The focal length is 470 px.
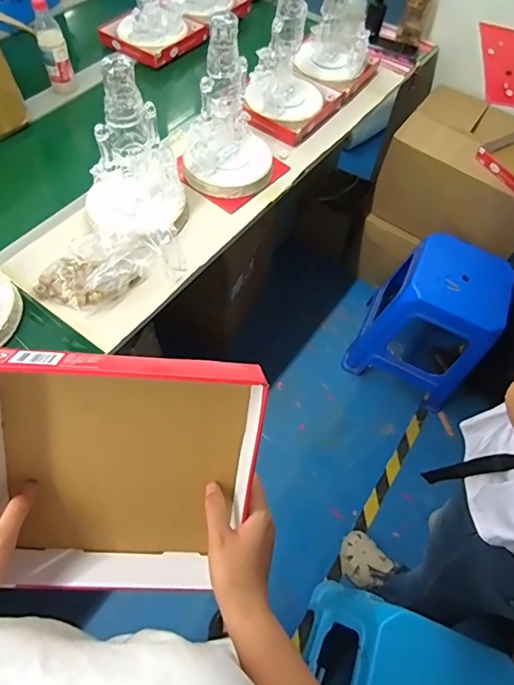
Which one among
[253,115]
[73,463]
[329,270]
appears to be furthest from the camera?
[329,270]

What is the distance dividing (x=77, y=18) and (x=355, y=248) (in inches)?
50.44

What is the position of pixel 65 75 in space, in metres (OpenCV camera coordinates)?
(-0.501, -0.704, 1.208)

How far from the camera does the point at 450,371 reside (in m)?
1.482

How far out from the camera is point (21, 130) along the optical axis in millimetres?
1159

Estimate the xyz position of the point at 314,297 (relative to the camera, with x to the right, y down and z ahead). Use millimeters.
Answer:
(232, -185, 1891)

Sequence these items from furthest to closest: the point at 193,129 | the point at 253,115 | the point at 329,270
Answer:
the point at 329,270
the point at 253,115
the point at 193,129

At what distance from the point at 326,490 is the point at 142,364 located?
118.3cm

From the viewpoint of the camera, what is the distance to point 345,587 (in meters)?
1.361

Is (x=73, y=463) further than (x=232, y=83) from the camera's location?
No

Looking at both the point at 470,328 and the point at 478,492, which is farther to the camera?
the point at 470,328

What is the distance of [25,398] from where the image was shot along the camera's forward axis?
1.363ft

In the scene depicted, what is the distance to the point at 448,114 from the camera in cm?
151.0

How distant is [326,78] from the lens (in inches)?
50.45

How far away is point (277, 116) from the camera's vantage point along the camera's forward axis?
1.195 m

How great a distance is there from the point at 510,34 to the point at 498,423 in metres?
0.886

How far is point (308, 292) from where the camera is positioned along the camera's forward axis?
6.218ft

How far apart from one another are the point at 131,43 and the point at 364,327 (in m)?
1.147

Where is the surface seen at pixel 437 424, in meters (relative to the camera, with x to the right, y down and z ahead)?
(0.615, 0.274, 1.607)

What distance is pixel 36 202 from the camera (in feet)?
3.576

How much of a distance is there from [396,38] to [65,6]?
111.8cm

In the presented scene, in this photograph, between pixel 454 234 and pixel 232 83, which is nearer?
pixel 232 83

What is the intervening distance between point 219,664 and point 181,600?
0.186 m
